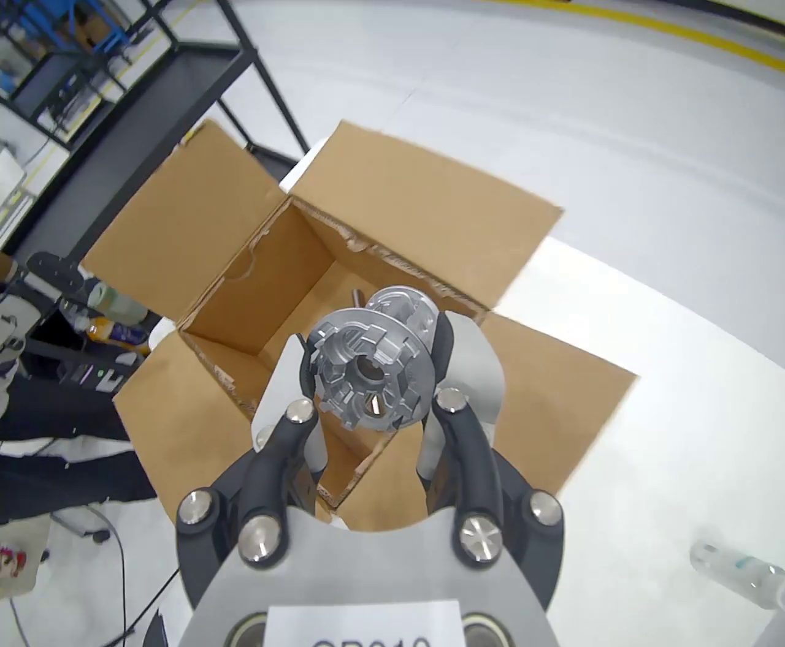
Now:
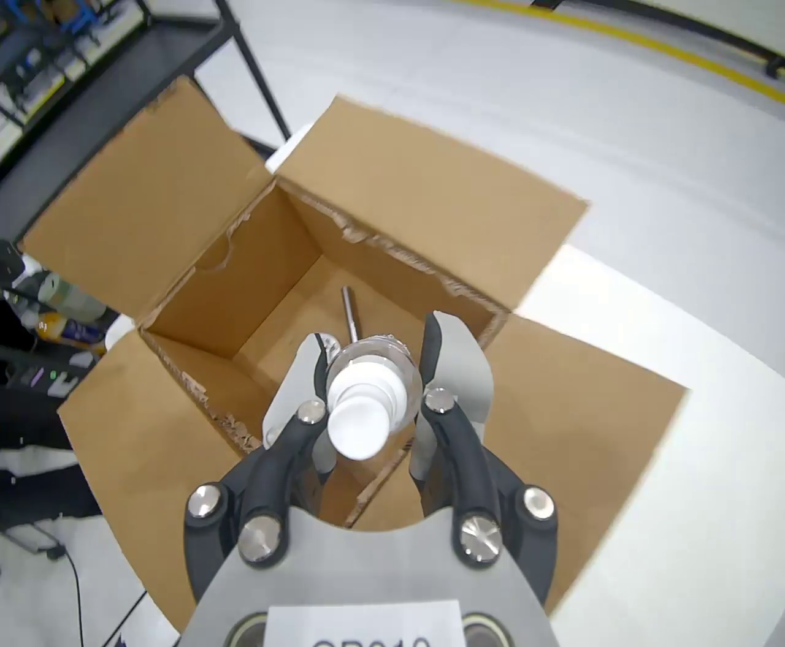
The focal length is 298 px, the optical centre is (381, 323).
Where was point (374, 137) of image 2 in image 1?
[373, 157]
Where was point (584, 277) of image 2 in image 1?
[579, 275]
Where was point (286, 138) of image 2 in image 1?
[303, 152]
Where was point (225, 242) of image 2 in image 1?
[248, 254]
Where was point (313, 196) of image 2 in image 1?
[321, 212]
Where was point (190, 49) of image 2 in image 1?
[214, 75]
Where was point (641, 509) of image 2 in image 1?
[631, 496]
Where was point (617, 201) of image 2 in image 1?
[637, 193]
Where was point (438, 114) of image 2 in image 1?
[453, 114]
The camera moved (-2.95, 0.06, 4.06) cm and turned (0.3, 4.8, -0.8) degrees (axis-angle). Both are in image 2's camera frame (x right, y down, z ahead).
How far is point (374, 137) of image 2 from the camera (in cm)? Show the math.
Same point in image 1: (373, 157)
Lens distortion: too large to triangulate
Depth by eye ≈ 31.2 cm
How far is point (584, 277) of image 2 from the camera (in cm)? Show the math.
Same point in image 1: (579, 275)
Lens distortion: too large to triangulate
Depth by eye ≈ 39.3 cm
